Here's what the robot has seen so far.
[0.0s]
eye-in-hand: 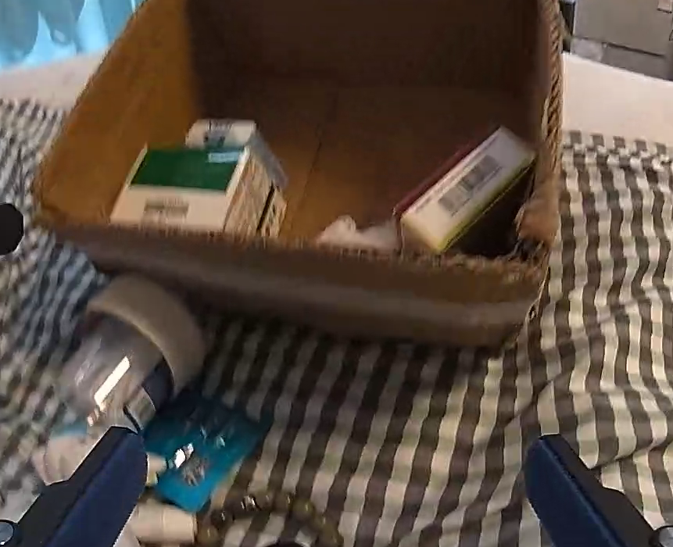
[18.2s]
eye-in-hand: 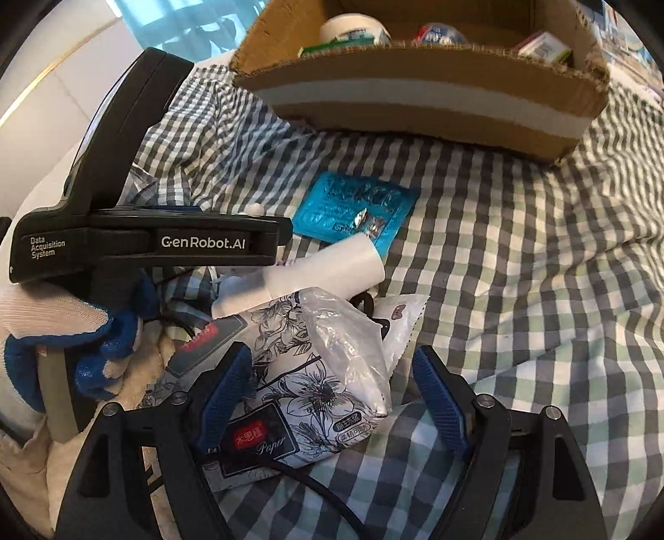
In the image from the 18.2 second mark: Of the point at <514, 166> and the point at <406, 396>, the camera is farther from the point at <514, 166>.
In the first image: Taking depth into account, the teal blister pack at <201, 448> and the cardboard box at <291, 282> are 0.11 metres apart.
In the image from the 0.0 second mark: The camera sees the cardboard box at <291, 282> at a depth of 0.22 metres.
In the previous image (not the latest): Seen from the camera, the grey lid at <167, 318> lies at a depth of 0.25 metres.
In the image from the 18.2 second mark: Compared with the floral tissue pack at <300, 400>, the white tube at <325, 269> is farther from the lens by 0.04 metres.
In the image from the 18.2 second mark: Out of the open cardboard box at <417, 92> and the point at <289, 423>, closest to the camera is the point at <289, 423>.
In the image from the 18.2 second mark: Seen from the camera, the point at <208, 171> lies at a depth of 0.27 metres.
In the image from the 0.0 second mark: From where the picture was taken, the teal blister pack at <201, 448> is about 0.24 metres away.
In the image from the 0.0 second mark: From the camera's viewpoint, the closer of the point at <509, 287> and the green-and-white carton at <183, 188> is the point at <509, 287>.
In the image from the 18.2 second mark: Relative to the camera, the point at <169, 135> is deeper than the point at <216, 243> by 0.15 metres.
